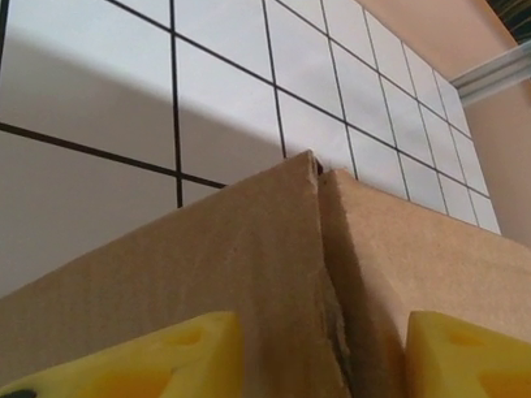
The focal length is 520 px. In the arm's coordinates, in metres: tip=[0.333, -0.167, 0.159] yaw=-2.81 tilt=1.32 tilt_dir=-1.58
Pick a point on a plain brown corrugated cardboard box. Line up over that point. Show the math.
Plain brown corrugated cardboard box: pixel (322, 260)
Going straight down, the gripper lands at: (322, 337)
Offset right in the picture ≈ -0.007 m
Offset up in the picture ≈ 0.011 m
Picture right, in the arm's axes = (cos(yaw), sin(yaw)) = (cos(-2.81), sin(-2.81)) = (-0.946, -0.326)
Picture up, in the arm's axes = (-sin(yaw), cos(yaw)) = (0.326, -0.946)
Move = offset right × picture right + offset up × picture up = -0.007 × (-0.946, -0.326) + 0.011 × (0.326, -0.946) = (0.010, -0.008) m
New position = tip + move = (0.333, -0.167) + (0.010, -0.008) = (0.343, -0.175) m
Distance to move = √(0.010² + (-0.008)²) = 0.013 m
Lined up to begin with (within 0.02 m)? 0.013 < 0.02, so yes
